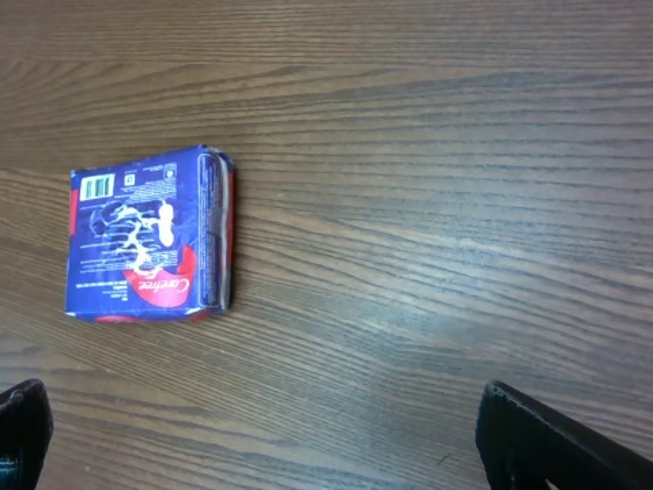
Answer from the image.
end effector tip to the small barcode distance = 11.3 in
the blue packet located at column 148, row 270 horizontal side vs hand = left
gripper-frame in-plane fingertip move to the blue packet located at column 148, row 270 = 3.2 in left / 3.0 in down
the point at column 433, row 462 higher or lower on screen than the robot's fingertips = lower
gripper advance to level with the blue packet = 7.9 in
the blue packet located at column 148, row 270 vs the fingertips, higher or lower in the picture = higher
